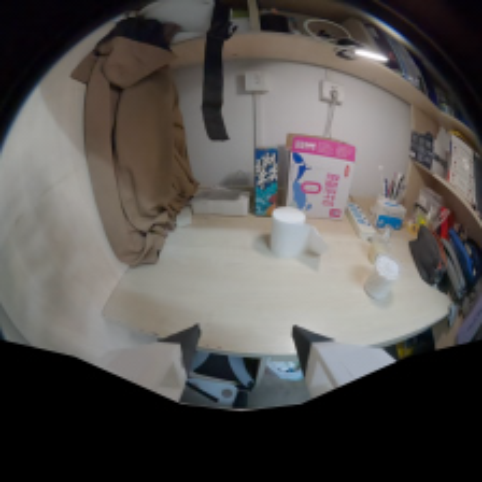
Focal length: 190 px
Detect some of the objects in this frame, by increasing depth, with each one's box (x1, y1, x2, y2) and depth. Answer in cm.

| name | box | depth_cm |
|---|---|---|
| white paper roll | [364, 254, 400, 299] | 31.3 |
| brown jacket | [71, 37, 198, 267] | 35.6 |
| white paper roll | [271, 207, 327, 258] | 43.0 |
| blue box | [254, 148, 278, 217] | 52.2 |
| pink and white box | [286, 133, 355, 219] | 52.6 |
| white box | [192, 187, 250, 215] | 62.4 |

